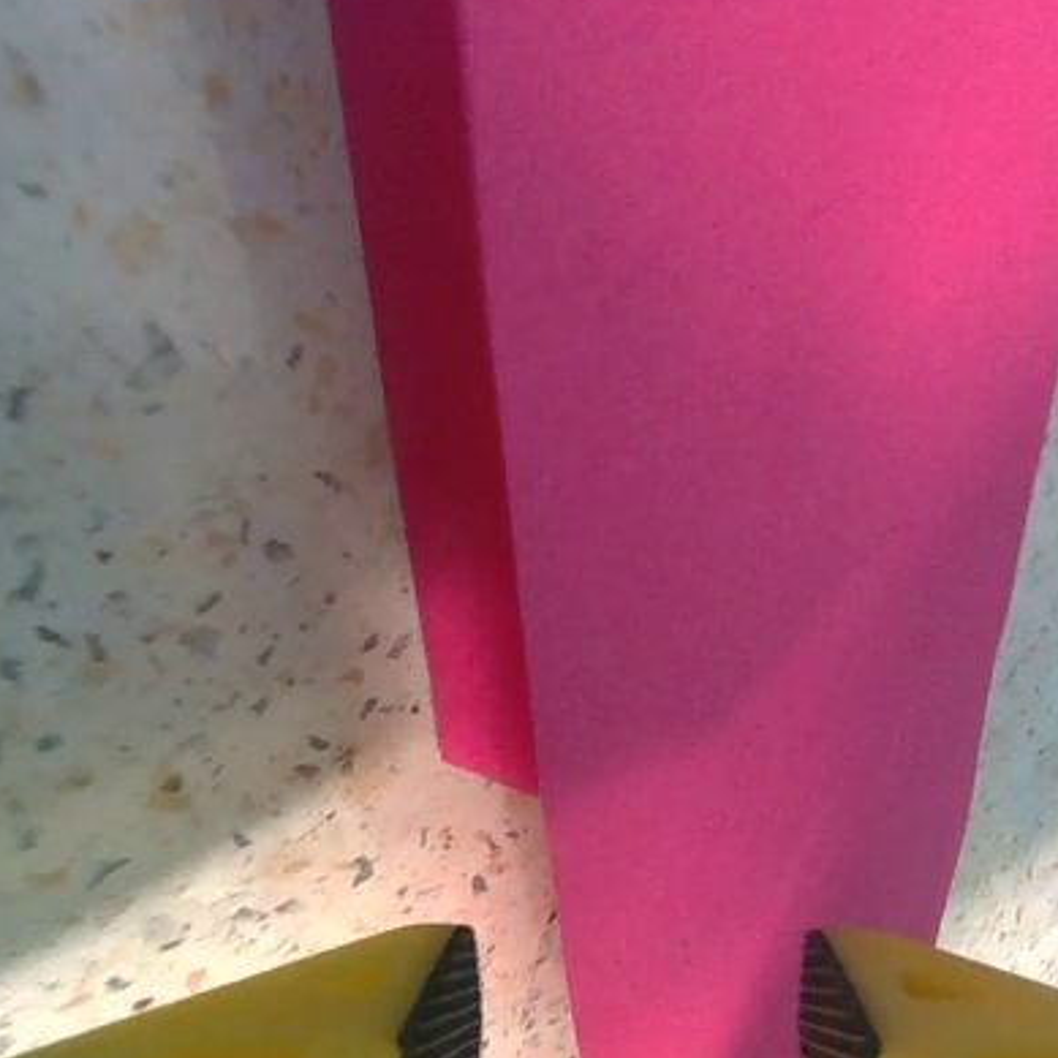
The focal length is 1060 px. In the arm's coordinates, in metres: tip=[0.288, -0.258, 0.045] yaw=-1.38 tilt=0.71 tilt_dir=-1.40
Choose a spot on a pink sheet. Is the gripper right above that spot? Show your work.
Pink sheet: at (784, 169)
Spot straight below the gripper: (440, 790)
Offset right in the picture ~ 0.035 m
Offset up in the picture ~ 0.062 m
Picture right, in the arm's axes = (cos(yaw), sin(yaw)) = (cos(-1.38), sin(-1.38)) = (0.190, -0.982)
Picture up, in the arm's axes = (-sin(yaw), cos(yaw)) = (0.982, 0.190)
Move = offset right * picture right + offset up * picture up = 0.035 * (0.190, -0.982) + 0.062 * (0.982, 0.190) = (0.068, -0.023) m
New position = tip + move = (0.288, -0.258) + (0.068, -0.023) = (0.356, -0.281) m
Distance to move = sqrt(0.068**2 + (-0.023)**2) = 0.072 m
Lined up (within 0.02 m)? 0.072 >= 0.02, so no
